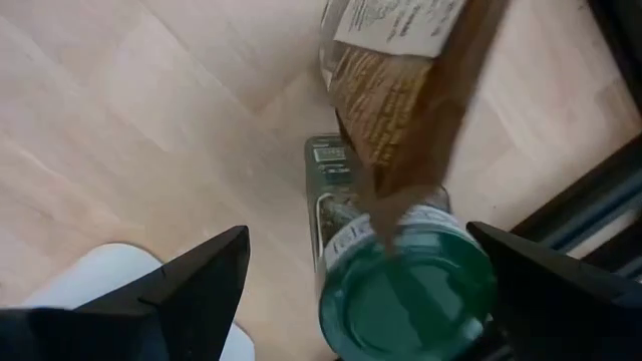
In top-left-origin pixel coordinates, is the y of the brown packet at pixel (411, 74) minus the y of the green-lidded jar negative or positive?
=> negative
If you pan a magnifier upward starting at the photo's bottom edge, which of the green-lidded jar or the brown packet at pixel (411, 74) does it pass over first?
=> the green-lidded jar
